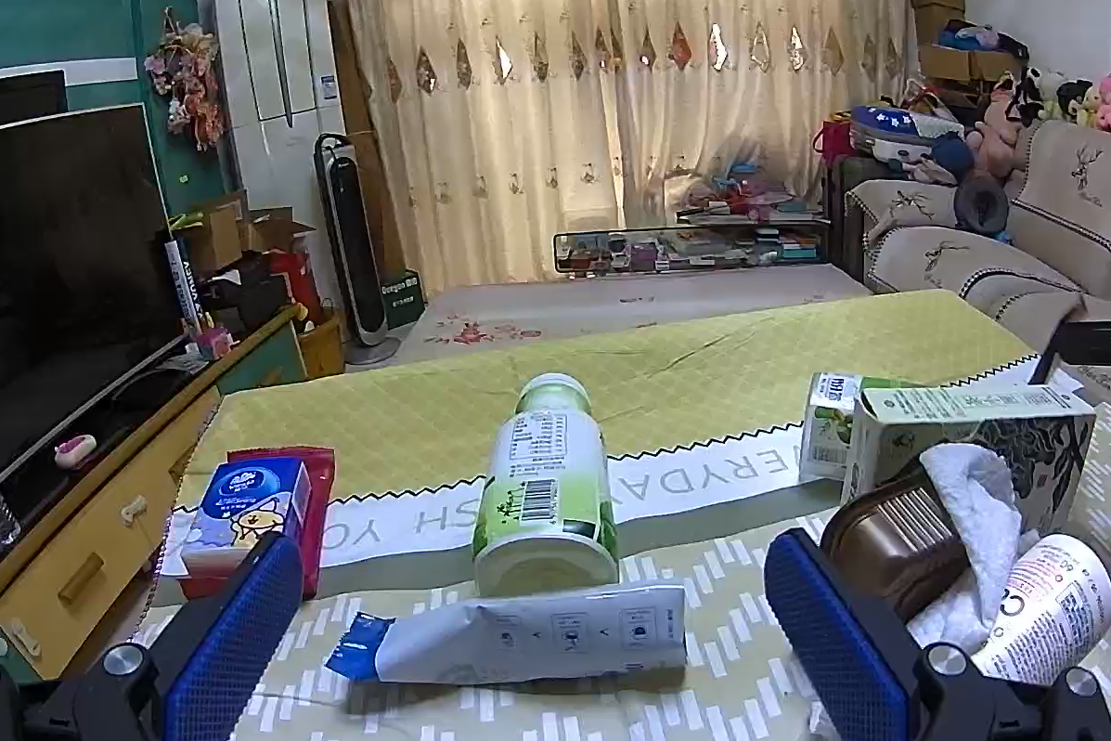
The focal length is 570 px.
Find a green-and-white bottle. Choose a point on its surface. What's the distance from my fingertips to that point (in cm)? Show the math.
Where the fingertips would meet: at (525, 532), depth ≈ 13.1 cm
Green-and-white bottle: at (544, 526), depth ≈ 18.5 cm
Ahead = object depth − fingertip depth = 18.5 − 13.1 = 5.4 cm
Right of the fingertips ≈ 0.6 cm
Down from the fingertips ≈ 1.3 cm
Straight-line distance = √(ahead² + right² + down²) = √(5.4² + 0.6² + 1.3²) = 5.6 cm
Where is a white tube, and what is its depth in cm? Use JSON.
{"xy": [549, 636], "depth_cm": 17.5}
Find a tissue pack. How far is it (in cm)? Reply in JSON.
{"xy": [988, 413], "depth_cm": 16.6}
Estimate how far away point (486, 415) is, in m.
0.345
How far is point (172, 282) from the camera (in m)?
1.671
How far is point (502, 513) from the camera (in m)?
0.196
